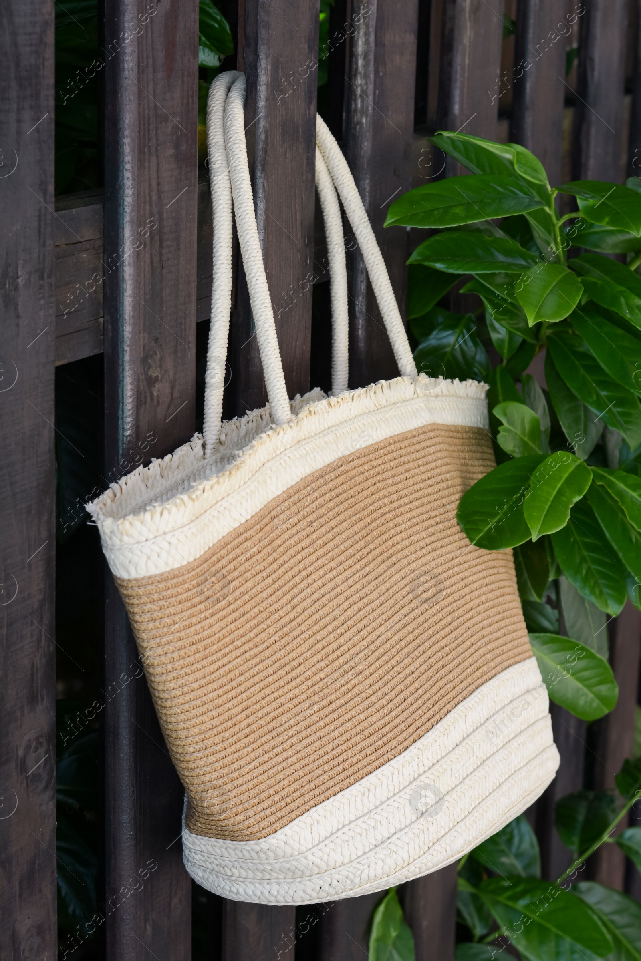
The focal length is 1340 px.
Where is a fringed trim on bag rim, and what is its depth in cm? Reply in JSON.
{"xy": [257, 446], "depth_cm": 98.5}
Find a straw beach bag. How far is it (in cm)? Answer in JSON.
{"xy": [325, 603], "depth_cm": 102.2}
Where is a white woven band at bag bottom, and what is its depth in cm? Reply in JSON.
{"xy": [402, 807], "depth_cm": 102.8}
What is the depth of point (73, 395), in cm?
123.2
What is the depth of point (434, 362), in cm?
133.2
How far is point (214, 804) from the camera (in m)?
0.973
